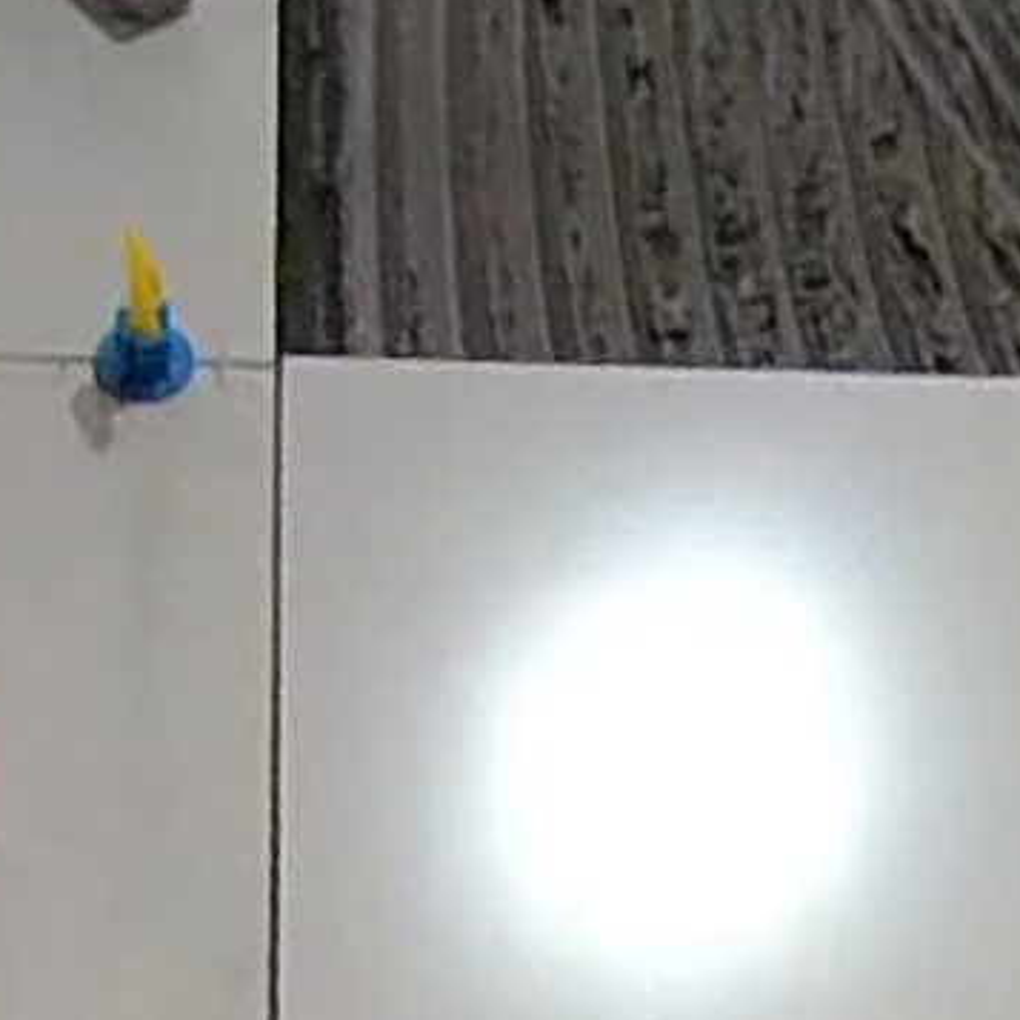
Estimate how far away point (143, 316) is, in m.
0.657
